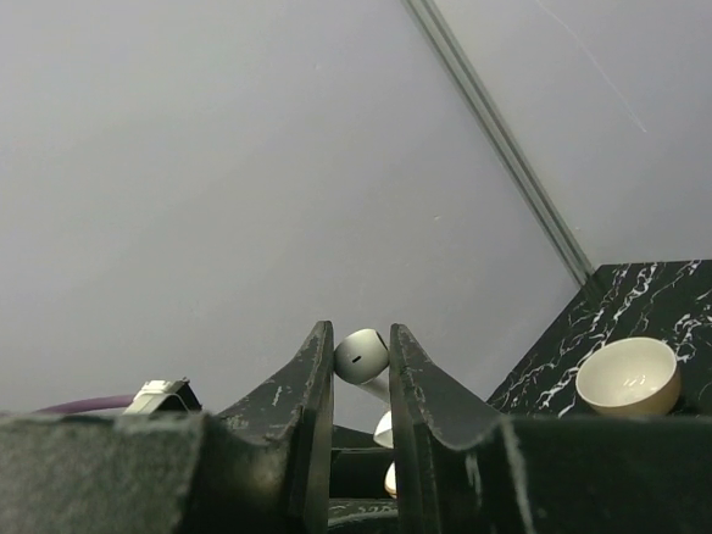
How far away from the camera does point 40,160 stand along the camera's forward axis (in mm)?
588

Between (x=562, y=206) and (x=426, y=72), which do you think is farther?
(x=562, y=206)

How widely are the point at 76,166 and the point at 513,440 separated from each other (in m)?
0.689

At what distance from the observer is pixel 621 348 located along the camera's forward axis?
1.946ft

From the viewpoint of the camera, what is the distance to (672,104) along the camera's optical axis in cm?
61.2

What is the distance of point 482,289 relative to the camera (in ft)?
2.731

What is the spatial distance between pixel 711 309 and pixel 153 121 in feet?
2.603

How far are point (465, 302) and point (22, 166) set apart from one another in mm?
661

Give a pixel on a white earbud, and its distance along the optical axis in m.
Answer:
[362, 355], 0.144 m

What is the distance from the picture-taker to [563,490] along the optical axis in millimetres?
30

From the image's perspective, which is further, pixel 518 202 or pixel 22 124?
pixel 518 202

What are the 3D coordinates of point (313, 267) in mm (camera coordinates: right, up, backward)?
(-62, -1, -717)

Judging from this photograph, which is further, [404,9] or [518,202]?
[518,202]

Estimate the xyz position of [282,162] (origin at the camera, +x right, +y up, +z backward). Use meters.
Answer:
(-0.107, 0.152, -0.703)

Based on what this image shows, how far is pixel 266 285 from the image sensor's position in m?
0.689

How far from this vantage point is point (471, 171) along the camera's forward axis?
32.74 inches

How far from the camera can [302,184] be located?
28.13 inches

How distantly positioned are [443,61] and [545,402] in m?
0.578
